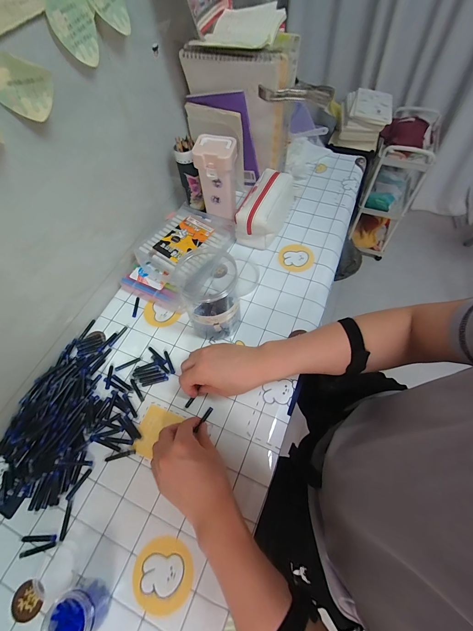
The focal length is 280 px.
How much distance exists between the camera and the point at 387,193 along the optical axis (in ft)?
4.607

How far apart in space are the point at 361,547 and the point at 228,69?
31.28 inches

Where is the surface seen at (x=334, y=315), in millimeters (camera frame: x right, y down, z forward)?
(635, -1, 1797)

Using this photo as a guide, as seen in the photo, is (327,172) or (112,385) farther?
(327,172)

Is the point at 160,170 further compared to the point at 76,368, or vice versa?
the point at 160,170

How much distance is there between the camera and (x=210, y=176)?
59.0 centimetres

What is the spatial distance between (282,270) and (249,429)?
0.342 m

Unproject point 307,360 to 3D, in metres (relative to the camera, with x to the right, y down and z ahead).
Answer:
(0.104, 0.066, 0.409)

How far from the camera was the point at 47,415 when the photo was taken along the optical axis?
17.78 inches

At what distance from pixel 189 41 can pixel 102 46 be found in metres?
0.187

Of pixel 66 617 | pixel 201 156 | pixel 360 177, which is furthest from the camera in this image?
pixel 360 177

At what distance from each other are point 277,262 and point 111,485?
1.699 feet

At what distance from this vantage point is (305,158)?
2.666 ft

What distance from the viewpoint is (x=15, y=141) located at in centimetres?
33.8

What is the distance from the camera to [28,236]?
45.1cm

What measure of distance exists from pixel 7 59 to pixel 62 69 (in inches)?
3.56

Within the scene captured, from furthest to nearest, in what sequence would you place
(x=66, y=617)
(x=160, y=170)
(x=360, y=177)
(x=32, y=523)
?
(x=360, y=177) → (x=160, y=170) → (x=32, y=523) → (x=66, y=617)

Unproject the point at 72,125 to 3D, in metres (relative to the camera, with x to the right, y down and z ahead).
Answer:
(-0.246, -0.284, 0.416)

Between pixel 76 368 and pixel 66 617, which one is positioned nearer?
pixel 66 617

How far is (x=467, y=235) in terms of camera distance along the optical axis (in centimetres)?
161.9

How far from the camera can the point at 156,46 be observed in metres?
0.493

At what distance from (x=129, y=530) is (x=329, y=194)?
826mm

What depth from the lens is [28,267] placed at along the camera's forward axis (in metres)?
0.457
